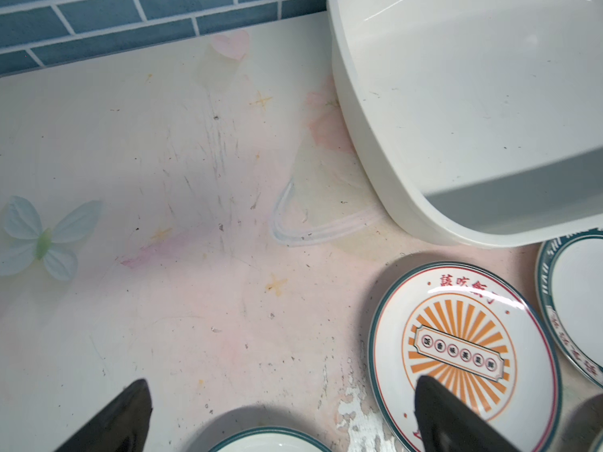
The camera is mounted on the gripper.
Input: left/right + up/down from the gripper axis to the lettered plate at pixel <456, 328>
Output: right 17.5 cm and down 12.2 cm
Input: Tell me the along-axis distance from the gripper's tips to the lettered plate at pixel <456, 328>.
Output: 13.7 cm
